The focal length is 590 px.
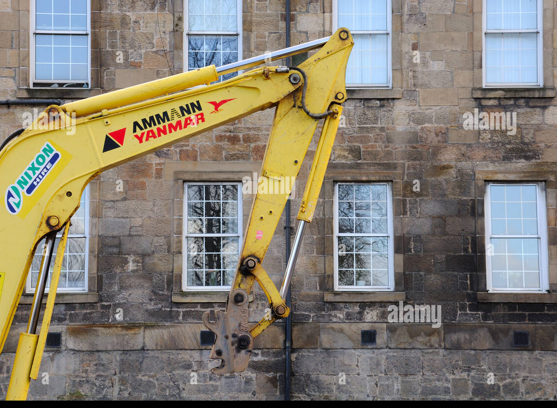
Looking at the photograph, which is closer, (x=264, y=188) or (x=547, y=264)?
(x=264, y=188)

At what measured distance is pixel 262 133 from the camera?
402 inches

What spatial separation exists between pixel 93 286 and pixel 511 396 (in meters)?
7.24

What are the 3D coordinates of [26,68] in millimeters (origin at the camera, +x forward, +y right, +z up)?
(10083, -4334, 2344)

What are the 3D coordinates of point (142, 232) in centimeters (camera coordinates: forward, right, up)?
(1000, -233, -48)

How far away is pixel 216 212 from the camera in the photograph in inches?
405

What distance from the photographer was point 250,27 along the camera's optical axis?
10.3 meters

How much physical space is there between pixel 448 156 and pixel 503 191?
1182 mm

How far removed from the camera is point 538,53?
10.6m

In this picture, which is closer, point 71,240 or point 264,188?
point 264,188

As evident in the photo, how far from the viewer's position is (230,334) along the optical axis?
17.8 ft

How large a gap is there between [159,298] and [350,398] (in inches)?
142

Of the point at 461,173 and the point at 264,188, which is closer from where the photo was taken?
the point at 264,188

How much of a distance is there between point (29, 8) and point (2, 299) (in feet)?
22.6

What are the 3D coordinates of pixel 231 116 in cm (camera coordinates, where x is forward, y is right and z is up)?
(574, -46, 85)

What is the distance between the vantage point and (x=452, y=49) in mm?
10399

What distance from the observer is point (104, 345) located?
970 cm

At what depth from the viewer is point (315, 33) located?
33.9 ft

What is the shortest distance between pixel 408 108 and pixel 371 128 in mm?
735

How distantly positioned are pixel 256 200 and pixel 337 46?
68.7 inches

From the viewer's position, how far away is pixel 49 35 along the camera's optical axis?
10.3 metres
